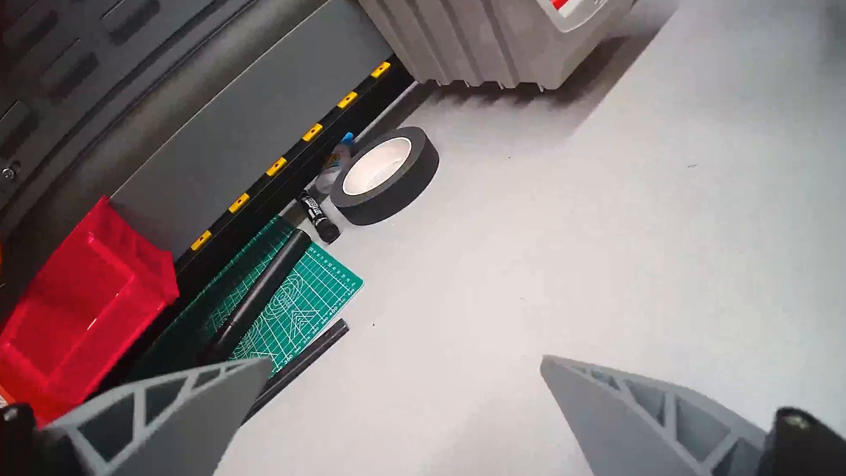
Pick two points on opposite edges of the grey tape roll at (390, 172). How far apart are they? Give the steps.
Actual size: about 10.4 cm
Opposite edges: (339, 211), (430, 141)
Size in the image = sqrt((430 - 339)^2 + (211 - 141)^2) = 115 px
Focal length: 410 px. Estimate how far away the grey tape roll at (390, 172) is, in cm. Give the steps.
Distance from the camera = focal length * actual size / size in the image = 410 * 10.4 / 115 = 37.1 cm
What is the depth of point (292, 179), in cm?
52.1
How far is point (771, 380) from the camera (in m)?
0.136
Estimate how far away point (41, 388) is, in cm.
23.1
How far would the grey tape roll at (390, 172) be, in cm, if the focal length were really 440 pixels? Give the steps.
Distance from the camera = focal length * actual size / size in the image = 440 * 10.4 / 115 = 39.8 cm
